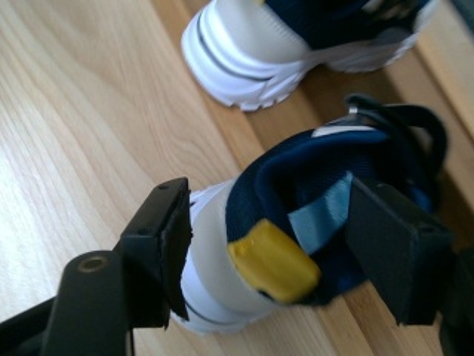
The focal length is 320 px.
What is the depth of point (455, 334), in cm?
6.5
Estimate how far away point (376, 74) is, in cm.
28.4
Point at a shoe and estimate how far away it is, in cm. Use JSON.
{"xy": [255, 42], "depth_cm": 19.2}
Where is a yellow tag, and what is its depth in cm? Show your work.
Location: (279, 270)
Edge pixels: (244, 236), (304, 296)
Size in the image = √((304 − 244)² + (296 − 236)²) = 85 px
Physical size ≈ 3.0 cm
Depth = focal length × physical size ÷ size in the image = 320 × 3.0 ÷ 85 = 11.3 cm
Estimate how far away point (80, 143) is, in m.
0.209
